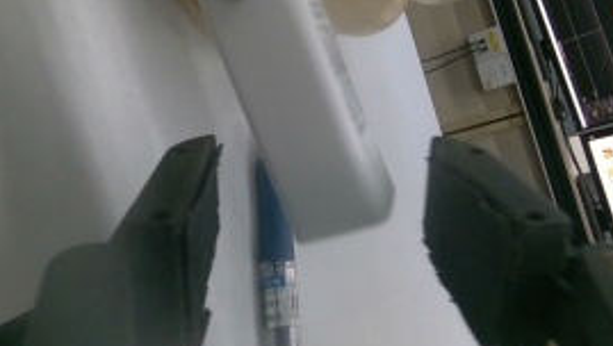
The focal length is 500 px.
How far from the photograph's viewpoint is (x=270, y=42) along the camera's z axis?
8.5 centimetres

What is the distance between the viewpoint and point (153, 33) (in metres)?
0.156

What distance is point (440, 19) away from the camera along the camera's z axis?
1566 millimetres

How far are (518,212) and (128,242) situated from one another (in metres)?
0.055

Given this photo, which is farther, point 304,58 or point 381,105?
point 381,105

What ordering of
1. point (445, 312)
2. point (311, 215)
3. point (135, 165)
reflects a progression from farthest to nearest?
point (445, 312) → point (135, 165) → point (311, 215)

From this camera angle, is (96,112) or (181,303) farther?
(96,112)

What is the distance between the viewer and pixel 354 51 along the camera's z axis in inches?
12.68

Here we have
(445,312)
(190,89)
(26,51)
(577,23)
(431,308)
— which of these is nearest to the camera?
(26,51)

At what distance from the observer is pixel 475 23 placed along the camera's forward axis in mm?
1518

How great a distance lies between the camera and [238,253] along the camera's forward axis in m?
0.166

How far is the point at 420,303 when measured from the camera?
30.3 cm

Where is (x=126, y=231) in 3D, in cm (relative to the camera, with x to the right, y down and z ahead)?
(-2.5, 0.8, 6.9)

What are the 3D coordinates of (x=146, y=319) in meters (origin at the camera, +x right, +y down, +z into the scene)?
(-0.023, 0.021, 0.072)

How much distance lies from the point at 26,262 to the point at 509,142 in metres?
1.560

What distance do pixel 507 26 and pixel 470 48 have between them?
0.970 ft

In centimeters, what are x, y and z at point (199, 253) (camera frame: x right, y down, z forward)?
(-1.7, 1.2, 7.7)

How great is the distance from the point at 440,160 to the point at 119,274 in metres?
0.057

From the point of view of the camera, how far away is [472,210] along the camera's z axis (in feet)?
0.265

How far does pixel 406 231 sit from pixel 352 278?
0.093 metres

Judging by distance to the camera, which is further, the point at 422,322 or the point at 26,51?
the point at 422,322

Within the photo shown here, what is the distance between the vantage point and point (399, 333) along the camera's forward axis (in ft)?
0.872

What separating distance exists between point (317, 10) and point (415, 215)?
26.7 centimetres
